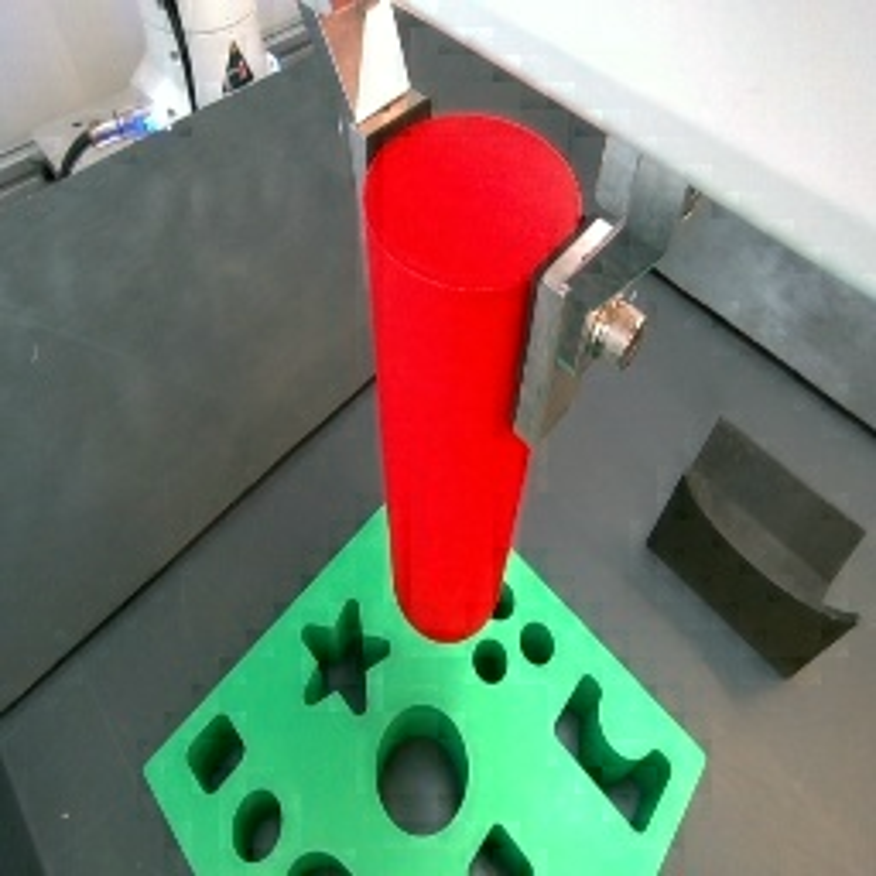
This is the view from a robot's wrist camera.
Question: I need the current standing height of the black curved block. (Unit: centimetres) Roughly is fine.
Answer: Roughly 6 centimeters.

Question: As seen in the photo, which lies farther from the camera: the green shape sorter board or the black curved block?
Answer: The black curved block.

